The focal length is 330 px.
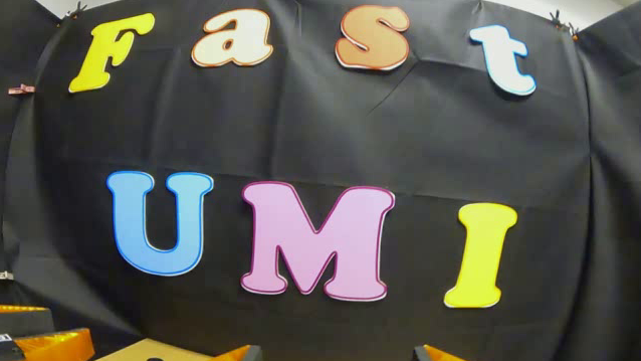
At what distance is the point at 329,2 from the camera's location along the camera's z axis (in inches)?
33.42

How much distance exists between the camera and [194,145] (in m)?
0.80

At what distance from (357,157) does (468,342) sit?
63.8 cm

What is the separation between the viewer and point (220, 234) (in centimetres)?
77.0

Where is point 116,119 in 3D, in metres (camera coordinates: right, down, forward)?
(-0.592, -0.213, 0.783)

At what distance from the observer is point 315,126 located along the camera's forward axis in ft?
2.60

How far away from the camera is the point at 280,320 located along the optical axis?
75.0cm

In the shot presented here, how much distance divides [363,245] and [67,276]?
0.89 meters

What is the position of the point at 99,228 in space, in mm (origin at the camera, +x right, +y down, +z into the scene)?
(-628, 139, 747)

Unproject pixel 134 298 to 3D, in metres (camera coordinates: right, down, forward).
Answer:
(-0.549, 0.373, 0.763)

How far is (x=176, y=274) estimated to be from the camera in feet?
2.48

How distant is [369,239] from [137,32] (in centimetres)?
101.8

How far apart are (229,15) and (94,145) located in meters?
0.59

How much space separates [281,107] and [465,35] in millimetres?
593

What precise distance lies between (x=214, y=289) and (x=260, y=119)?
51.2 centimetres

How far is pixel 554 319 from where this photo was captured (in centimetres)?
66.5

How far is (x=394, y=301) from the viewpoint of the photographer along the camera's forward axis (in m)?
0.73

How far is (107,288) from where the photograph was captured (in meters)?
0.75
